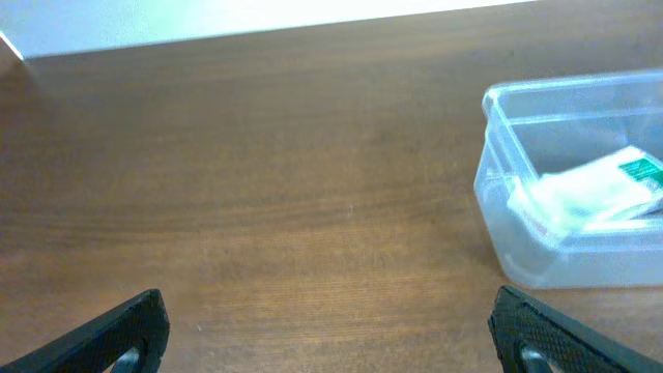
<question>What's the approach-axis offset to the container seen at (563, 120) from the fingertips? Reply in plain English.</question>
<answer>In the gripper's forward direction, the gap from the tips to the container seen at (563, 120) measures 0.197 m.</answer>
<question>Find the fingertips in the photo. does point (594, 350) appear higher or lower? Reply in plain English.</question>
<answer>Point (594, 350) is lower in the photo.</answer>
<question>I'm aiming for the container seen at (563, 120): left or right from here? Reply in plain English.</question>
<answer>For alignment with the container seen at (563, 120), the direction of travel is right.</answer>
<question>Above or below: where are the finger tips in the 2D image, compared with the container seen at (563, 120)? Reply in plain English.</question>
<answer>The finger tips appear below the container seen at (563, 120) in the 2D image.</answer>
